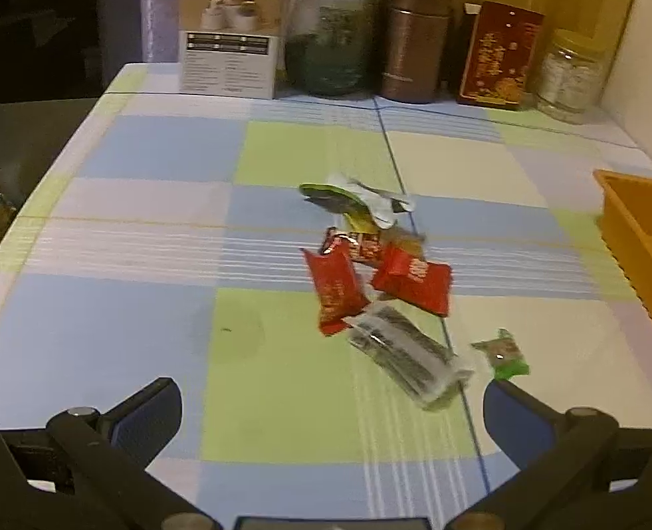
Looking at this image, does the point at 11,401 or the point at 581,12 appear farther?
the point at 581,12

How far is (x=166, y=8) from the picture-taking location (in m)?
1.37

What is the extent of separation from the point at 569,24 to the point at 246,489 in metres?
0.84

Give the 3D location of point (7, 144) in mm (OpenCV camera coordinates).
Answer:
(-656, -247, 853)

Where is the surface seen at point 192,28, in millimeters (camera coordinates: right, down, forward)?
(-173, -304, 576)

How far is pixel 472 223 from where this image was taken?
0.49 m

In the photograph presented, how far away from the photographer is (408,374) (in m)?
0.32

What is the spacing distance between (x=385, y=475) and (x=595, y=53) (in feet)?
2.34

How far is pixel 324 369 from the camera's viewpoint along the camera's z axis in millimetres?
337

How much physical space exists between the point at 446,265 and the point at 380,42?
0.41 m

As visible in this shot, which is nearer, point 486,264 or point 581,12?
point 486,264

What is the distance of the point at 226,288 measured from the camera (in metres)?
0.38

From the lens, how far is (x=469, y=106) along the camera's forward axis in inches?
28.00

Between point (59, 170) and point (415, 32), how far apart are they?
490 mm

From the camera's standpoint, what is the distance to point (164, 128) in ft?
1.85

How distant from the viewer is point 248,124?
23.17 inches

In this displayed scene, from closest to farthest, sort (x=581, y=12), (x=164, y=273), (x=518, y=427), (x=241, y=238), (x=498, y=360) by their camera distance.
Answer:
(x=518, y=427) → (x=498, y=360) → (x=164, y=273) → (x=241, y=238) → (x=581, y=12)

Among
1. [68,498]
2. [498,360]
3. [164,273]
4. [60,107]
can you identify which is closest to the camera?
[68,498]

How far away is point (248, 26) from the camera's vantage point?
581 millimetres

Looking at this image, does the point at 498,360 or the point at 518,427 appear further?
the point at 498,360

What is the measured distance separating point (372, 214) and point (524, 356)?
0.17 meters

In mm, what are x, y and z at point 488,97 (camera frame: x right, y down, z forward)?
(248, -256, 704)

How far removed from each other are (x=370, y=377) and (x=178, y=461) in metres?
0.14
